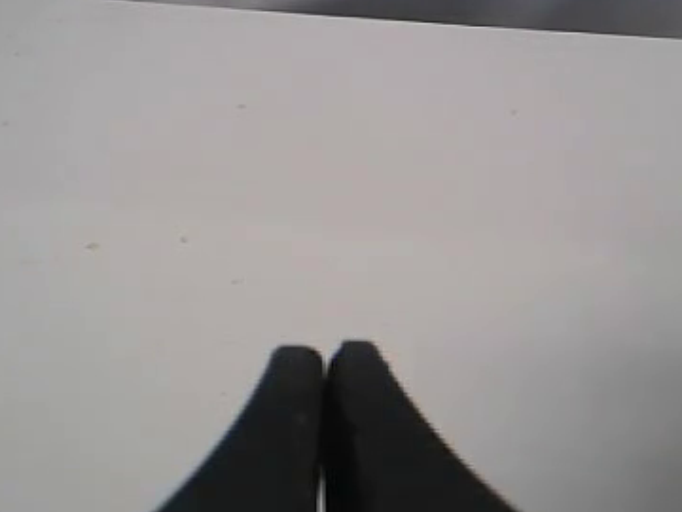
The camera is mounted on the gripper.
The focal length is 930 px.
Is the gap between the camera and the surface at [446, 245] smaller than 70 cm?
Yep
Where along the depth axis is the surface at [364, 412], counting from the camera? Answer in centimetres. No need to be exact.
Roughly 10 cm
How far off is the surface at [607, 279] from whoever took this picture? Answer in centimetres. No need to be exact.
Roughly 44 cm
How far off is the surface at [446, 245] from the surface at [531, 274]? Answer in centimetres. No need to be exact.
Roughly 4 cm
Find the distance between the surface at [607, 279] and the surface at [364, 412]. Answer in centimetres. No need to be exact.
Roughly 36 cm
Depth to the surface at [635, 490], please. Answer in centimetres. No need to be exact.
Roughly 34 cm
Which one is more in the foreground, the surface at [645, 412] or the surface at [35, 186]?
The surface at [645, 412]
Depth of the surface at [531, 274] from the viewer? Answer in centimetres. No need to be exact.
Roughly 44 cm
